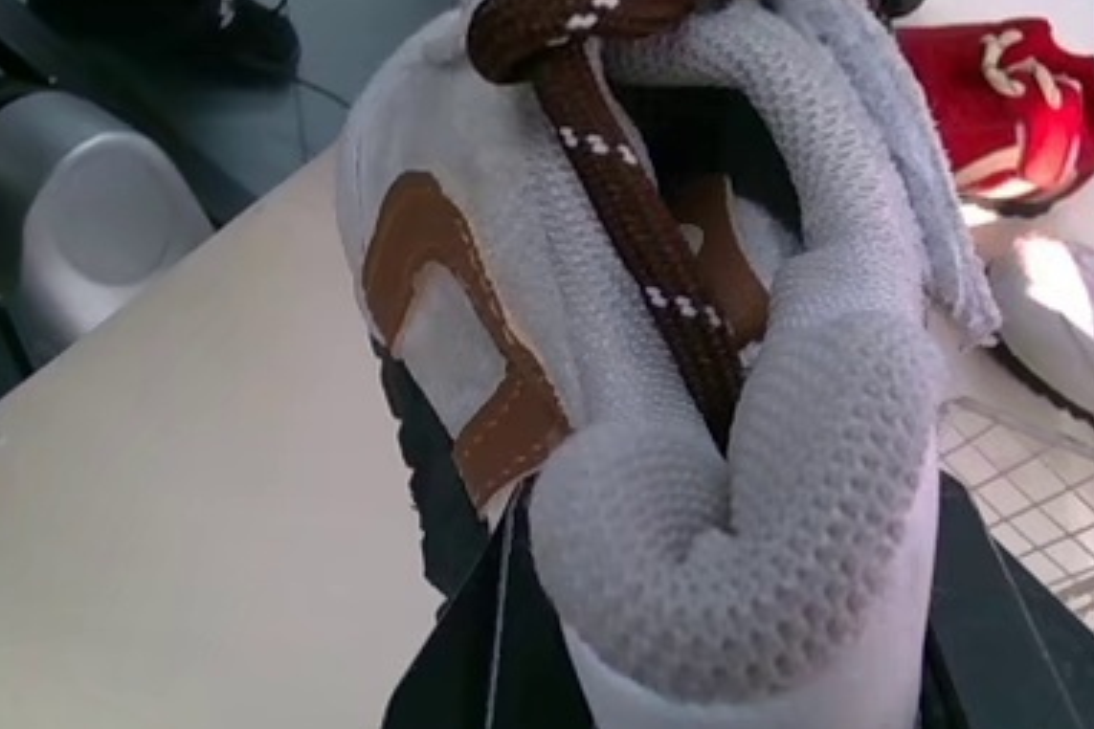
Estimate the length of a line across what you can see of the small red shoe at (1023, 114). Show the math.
Physical span ≈ 8.0 cm
Edge pixels: (987, 24), (1057, 200)
Apparent span = √((1057 − 987)² + (200 − 24)²) = 189 px
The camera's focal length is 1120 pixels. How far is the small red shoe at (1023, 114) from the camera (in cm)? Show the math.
Depth = focal length × physical span / apparent span = 1120 × 8.0 / 189 = 47.4 cm
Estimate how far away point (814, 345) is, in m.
0.062
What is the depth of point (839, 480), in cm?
5.6
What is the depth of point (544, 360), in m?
0.074
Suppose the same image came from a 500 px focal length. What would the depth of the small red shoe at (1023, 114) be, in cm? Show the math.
Depth = focal length × physical span / apparent span = 500 × 8.0 / 189 = 21.2 cm
